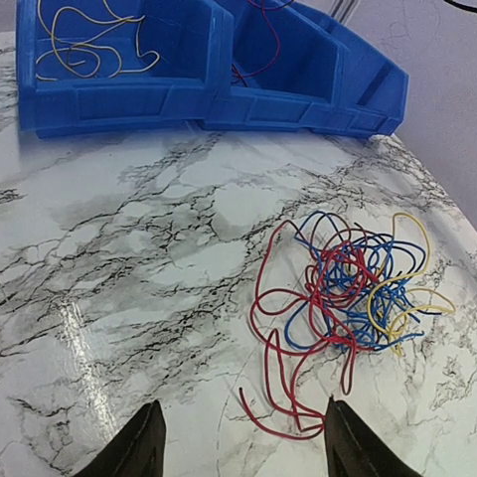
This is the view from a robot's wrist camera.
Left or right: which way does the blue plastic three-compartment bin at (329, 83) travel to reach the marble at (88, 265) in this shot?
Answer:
left
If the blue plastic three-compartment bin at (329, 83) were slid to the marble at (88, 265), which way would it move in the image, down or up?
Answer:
down
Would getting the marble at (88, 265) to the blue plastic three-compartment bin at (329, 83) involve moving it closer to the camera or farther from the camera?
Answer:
farther
